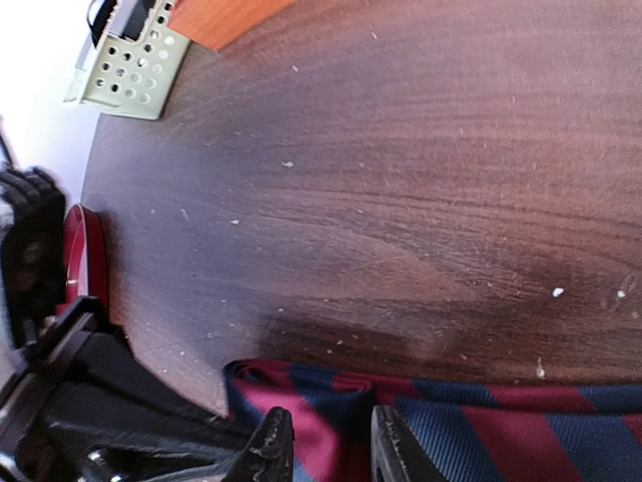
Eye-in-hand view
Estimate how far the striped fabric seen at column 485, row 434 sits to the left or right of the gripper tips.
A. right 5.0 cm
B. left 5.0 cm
A
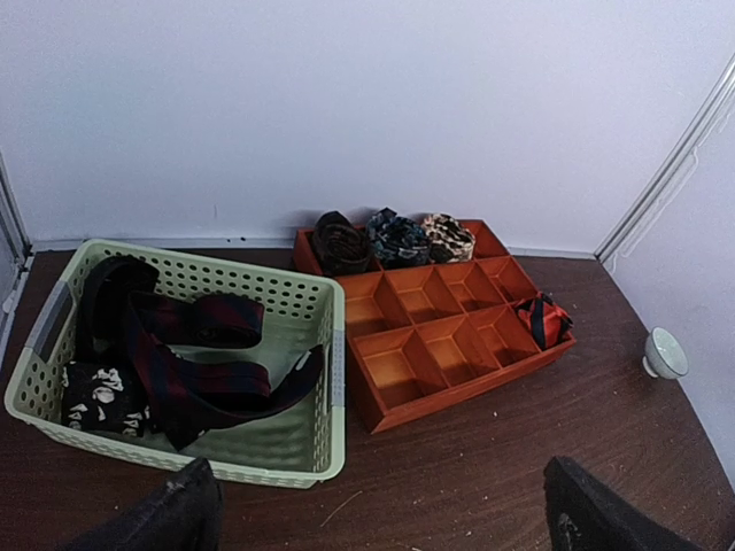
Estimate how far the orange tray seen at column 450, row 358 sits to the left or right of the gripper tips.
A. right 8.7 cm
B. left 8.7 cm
A
